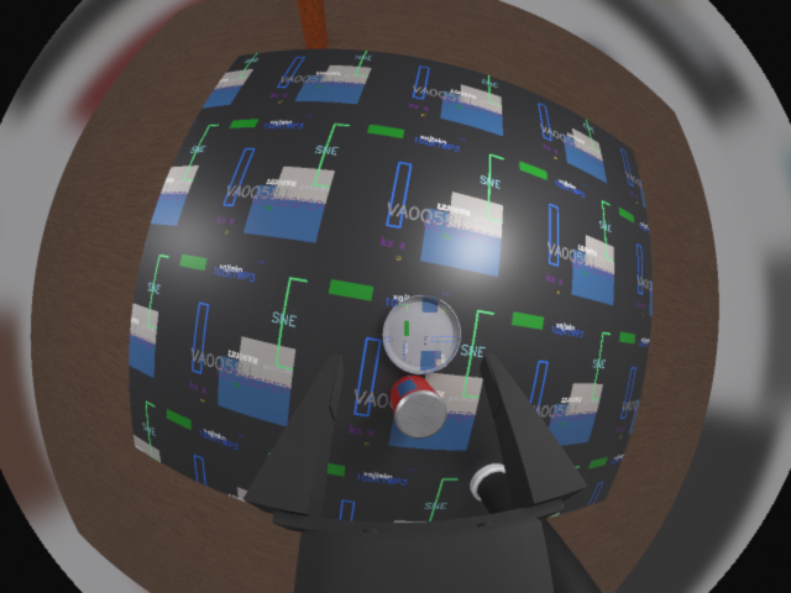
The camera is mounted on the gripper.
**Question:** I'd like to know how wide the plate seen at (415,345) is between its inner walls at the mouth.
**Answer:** 0.132 metres

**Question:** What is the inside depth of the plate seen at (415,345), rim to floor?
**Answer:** 0.014 metres

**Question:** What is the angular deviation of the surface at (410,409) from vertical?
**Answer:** 90°

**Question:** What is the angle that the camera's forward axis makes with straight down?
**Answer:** 7°

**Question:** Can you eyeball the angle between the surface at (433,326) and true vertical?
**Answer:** 90°

